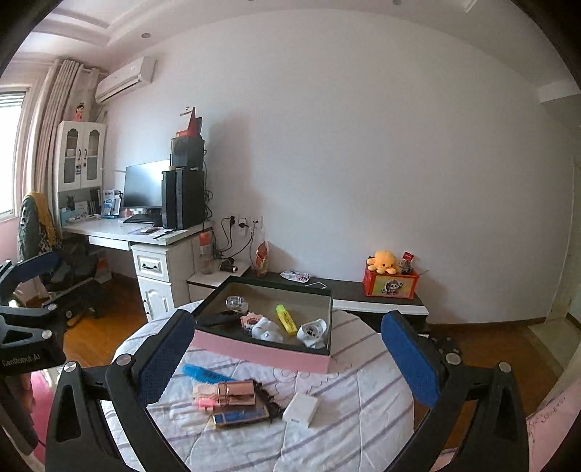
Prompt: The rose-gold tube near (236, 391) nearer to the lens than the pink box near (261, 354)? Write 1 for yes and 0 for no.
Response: 1

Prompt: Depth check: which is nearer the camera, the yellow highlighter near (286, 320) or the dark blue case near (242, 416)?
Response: the dark blue case

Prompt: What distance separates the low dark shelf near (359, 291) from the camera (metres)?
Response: about 1.332 m

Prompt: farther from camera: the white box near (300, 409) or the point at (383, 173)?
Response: the point at (383, 173)

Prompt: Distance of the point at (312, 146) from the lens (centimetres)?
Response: about 130.3 cm

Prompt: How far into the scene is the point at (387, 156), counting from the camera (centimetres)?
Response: about 123.0 cm

